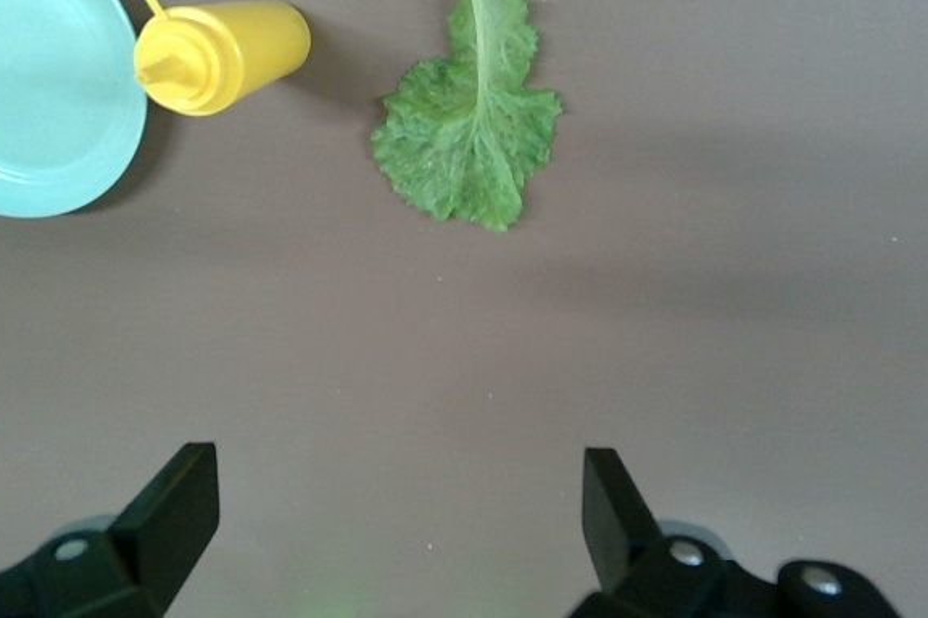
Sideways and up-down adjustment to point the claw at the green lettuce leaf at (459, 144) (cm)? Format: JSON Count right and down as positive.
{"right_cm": 2.1, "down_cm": -9.0}
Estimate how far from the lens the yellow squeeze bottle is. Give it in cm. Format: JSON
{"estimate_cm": 26.2}
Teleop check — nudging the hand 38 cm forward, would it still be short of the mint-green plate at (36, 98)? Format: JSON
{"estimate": false}
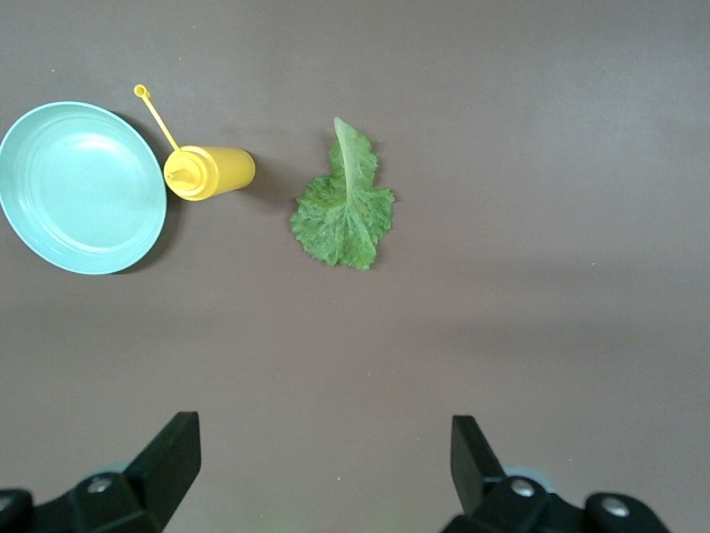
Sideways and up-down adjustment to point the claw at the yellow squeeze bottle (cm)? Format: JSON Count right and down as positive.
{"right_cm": -12.3, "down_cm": -11.7}
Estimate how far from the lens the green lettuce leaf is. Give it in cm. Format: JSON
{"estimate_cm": 50.4}
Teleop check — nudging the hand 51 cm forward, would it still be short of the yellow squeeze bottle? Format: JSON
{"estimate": false}
